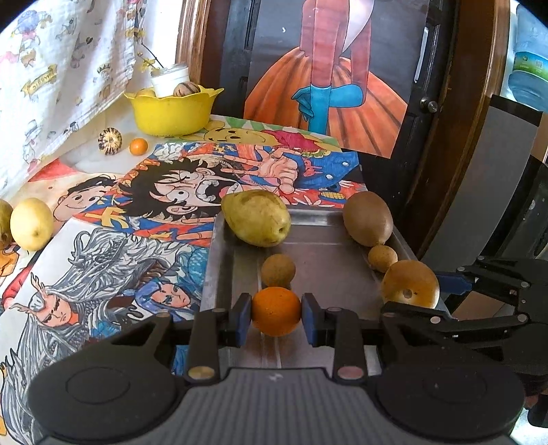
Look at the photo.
| pixel (453, 217) z distance from camera | 68.3 centimeters |
| est. distance pixel (461, 229) to pixel (477, 347) | 72.2 centimeters |
| far object pixel (299, 352) vs pixel (461, 229) | pixel (461, 229) |
